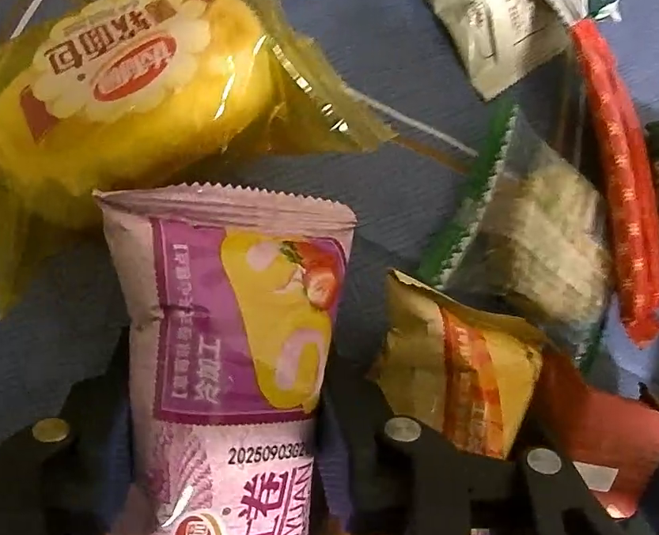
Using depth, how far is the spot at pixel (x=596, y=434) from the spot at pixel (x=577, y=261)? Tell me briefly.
It's about 5.3 cm.
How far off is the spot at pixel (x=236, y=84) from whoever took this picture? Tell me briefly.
It's roughly 10.0 cm from the lens.
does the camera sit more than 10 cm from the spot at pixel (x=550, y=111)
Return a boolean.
true
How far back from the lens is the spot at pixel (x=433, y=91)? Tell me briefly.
The depth is 15.5 cm.
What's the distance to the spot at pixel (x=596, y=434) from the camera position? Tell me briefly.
The spot at pixel (x=596, y=434) sits about 12.2 cm away.
